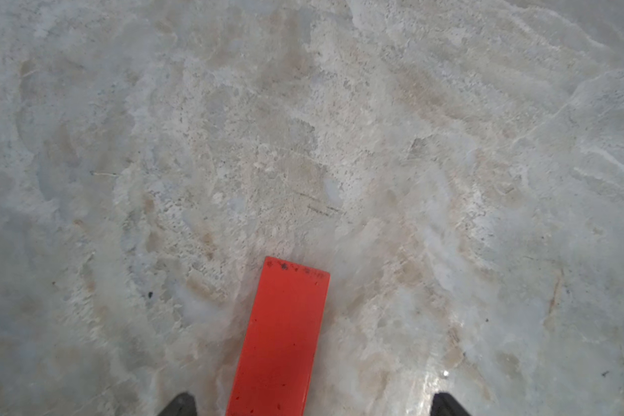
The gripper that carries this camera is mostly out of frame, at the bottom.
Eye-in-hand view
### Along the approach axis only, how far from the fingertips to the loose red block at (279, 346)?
37 mm

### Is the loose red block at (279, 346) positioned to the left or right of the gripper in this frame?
left

